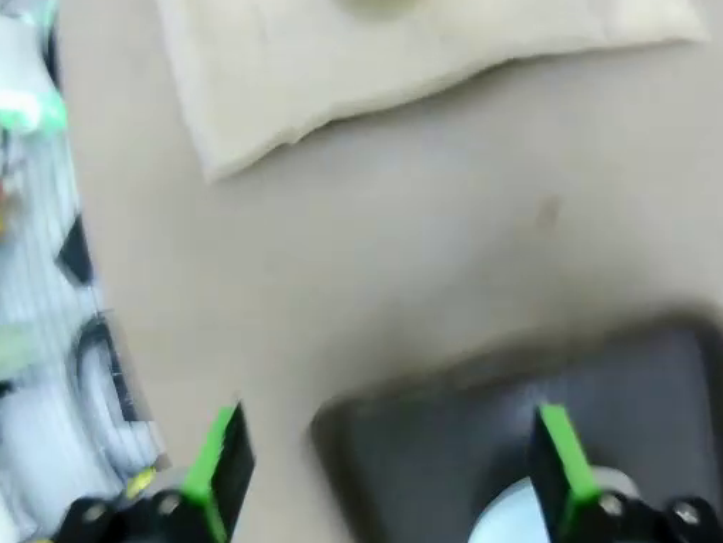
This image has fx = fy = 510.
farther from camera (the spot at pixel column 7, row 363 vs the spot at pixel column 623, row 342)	The spot at pixel column 7, row 363
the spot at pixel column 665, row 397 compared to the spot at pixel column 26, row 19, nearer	The spot at pixel column 665, row 397
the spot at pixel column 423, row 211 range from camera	0.326 m
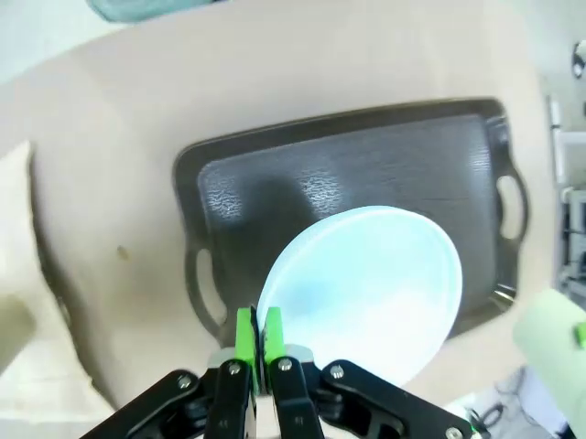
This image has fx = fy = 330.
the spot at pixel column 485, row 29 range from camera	0.333 m
